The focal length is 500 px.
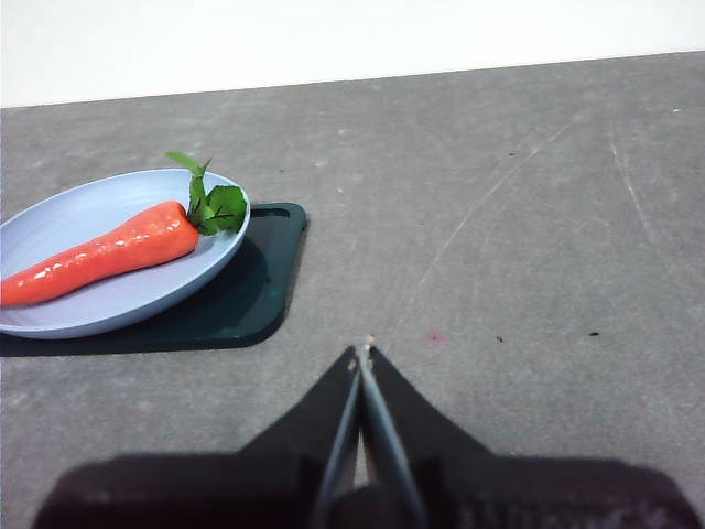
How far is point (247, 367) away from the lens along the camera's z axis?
0.938 ft

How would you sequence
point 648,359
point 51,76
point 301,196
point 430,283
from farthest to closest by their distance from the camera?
point 51,76
point 301,196
point 430,283
point 648,359

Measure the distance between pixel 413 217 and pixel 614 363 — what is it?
0.187m

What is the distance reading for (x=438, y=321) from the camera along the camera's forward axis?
0.987ft

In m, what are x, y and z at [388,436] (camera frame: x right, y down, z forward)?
(0.005, 0.031, 0.090)

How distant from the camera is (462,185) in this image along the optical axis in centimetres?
43.4

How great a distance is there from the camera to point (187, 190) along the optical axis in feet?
1.366

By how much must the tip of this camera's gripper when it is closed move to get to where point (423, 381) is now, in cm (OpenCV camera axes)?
(3.2, 3.4, 14.2)

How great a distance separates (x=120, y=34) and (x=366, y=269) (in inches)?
22.99

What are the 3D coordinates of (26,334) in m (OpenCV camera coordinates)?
(-0.192, 0.041, 0.286)

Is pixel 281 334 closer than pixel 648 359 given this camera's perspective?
No

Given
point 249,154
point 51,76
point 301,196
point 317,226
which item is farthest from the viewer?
point 51,76

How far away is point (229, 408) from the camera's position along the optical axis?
0.265 m

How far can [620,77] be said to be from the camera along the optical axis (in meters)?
0.616

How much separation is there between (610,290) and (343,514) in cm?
26.3

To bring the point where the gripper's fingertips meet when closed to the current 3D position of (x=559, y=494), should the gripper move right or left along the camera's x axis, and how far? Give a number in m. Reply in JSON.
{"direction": "right", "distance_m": 0.020}

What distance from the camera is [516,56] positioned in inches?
27.33

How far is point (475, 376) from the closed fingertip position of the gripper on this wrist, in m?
0.156

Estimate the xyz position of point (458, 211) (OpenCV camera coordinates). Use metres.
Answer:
(0.079, -0.042, 0.400)

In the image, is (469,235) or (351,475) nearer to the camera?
(351,475)

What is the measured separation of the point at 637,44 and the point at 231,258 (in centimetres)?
63.5

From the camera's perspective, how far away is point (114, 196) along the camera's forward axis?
42.4 centimetres

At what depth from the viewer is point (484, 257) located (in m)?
0.348

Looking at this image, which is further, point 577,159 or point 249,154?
point 249,154

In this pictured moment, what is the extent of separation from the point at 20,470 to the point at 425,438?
25.2cm

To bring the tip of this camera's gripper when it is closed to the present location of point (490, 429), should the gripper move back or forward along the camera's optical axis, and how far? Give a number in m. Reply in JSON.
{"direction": "forward", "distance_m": 0.115}

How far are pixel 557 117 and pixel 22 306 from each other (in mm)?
513
